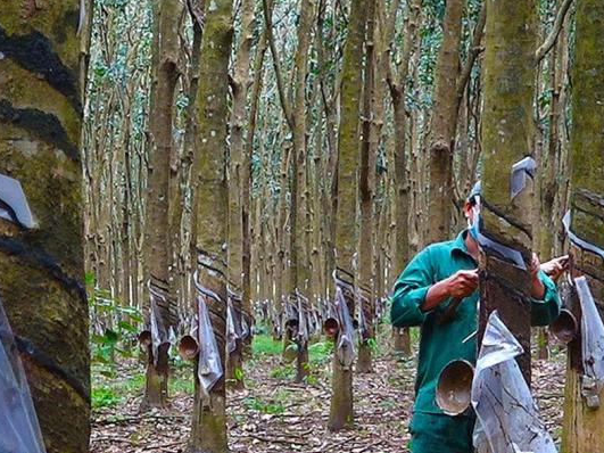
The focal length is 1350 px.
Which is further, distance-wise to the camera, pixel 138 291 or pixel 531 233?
pixel 138 291

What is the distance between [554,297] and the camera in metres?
5.29

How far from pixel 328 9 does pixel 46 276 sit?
27777mm

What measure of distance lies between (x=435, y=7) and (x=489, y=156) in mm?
17295

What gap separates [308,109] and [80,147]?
21636 mm

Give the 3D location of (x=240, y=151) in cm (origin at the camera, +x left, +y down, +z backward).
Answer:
(69, -83, -1511)

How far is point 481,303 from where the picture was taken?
469 centimetres

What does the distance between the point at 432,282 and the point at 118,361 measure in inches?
690

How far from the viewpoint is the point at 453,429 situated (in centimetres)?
498

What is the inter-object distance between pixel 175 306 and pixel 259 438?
3106 millimetres

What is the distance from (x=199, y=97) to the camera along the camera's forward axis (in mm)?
10725

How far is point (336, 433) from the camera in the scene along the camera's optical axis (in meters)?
11.3

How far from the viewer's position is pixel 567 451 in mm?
7526

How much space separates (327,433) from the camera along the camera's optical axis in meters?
11.4

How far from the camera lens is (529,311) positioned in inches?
185

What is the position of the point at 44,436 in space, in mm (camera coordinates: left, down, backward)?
(428, 351, -2211)

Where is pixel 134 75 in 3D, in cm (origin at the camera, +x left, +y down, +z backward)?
(354, -320, -2849)

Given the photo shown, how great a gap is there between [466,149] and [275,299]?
824 centimetres

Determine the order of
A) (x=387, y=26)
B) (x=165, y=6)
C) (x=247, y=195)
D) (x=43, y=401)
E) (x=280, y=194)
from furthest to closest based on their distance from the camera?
(x=280, y=194) > (x=247, y=195) > (x=387, y=26) > (x=165, y=6) > (x=43, y=401)

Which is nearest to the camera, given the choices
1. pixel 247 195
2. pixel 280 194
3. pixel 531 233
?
pixel 531 233

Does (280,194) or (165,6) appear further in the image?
(280,194)

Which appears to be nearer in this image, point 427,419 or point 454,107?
point 427,419

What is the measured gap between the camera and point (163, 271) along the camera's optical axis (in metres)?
13.0
